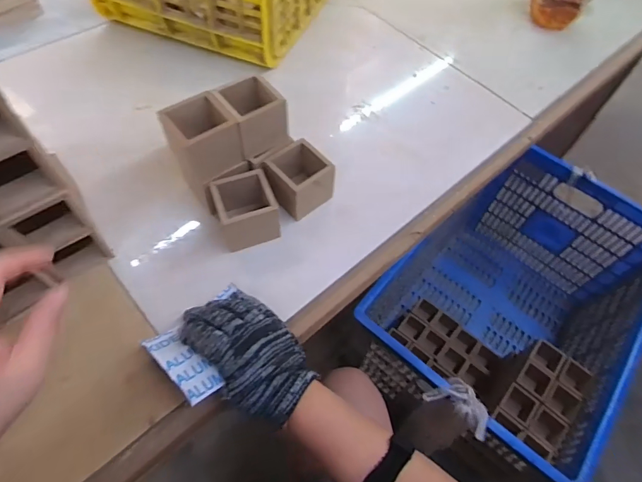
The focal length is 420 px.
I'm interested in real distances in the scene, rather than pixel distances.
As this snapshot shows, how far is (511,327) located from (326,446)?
0.99 metres

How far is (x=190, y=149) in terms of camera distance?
1.412ft

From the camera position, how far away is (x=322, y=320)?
0.48 meters

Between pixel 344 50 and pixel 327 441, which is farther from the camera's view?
pixel 344 50

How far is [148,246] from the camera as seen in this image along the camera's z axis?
0.50m

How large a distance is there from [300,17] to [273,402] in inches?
22.92

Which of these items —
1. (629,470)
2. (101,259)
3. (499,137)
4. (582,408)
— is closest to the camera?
(101,259)

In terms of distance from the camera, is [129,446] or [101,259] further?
[101,259]

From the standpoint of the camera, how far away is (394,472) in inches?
14.45

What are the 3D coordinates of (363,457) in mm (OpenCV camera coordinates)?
(38, 192, 376)

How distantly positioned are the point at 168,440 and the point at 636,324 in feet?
2.91

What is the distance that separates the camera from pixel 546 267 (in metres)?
1.24

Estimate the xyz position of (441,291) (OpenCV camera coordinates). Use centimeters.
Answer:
(36.5, 15.3, 125.6)

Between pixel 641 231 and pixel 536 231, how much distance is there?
0.876 ft

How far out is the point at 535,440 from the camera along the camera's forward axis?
0.77 meters

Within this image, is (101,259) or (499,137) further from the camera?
(499,137)

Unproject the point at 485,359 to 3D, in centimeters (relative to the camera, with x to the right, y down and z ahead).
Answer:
(42.1, 30.3, 106.6)

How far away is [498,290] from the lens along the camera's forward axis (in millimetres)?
1264

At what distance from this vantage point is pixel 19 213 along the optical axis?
372 millimetres

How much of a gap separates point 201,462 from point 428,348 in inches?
23.49

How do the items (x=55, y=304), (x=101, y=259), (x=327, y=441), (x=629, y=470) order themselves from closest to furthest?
(x=55, y=304), (x=327, y=441), (x=101, y=259), (x=629, y=470)

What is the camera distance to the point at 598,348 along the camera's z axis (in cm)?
95.8

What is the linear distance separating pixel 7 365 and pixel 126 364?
0.644 ft
